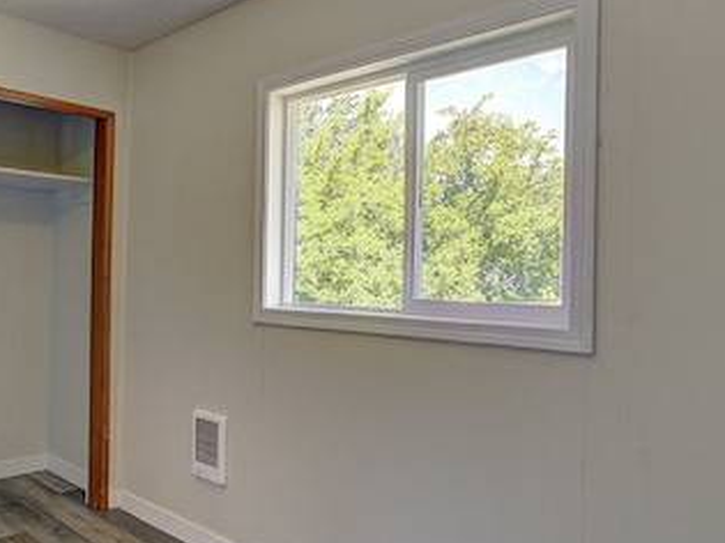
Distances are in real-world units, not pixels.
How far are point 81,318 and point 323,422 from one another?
190 centimetres

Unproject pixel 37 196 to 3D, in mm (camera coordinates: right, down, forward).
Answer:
(-2072, -479, 3679)

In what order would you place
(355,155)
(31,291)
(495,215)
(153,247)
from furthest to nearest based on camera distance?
1. (31,291)
2. (153,247)
3. (355,155)
4. (495,215)

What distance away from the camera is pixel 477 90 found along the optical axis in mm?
2171

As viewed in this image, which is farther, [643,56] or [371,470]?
[371,470]

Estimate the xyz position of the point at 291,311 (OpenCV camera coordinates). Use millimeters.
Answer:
(-304, 162, 2509)

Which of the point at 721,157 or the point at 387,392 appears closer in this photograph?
the point at 721,157

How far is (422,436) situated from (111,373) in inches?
74.1

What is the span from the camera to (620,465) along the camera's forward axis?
181 cm

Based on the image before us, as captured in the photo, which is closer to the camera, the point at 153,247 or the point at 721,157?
the point at 721,157

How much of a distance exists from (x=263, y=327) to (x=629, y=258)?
1.40 metres

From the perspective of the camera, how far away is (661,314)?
1.76 metres

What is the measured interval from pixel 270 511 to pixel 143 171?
1.82 m

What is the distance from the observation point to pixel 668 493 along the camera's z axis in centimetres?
174

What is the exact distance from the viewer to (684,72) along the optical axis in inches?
68.5

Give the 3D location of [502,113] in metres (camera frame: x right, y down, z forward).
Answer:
(0.42, -0.50, 2.11)

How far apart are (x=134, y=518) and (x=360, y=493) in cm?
150

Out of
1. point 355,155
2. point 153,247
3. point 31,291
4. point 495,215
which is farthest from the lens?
point 31,291

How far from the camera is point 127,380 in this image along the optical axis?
322 centimetres

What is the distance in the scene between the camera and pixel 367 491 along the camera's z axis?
7.48 feet

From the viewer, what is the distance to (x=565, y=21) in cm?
198

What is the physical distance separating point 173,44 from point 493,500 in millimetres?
2519

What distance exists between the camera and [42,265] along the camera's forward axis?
3.71 meters
